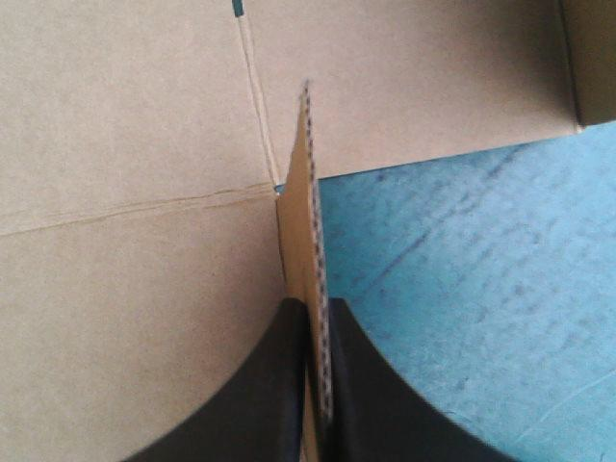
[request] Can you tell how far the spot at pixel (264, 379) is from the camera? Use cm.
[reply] 8.2 cm.
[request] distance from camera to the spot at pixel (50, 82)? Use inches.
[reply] 6.8 in.
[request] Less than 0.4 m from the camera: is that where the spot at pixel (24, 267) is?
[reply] Yes.
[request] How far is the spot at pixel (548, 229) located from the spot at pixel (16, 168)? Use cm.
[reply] 19.0 cm.
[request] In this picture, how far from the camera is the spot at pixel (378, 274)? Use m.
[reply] 0.170 m.
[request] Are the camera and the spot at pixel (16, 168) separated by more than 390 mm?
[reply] No.
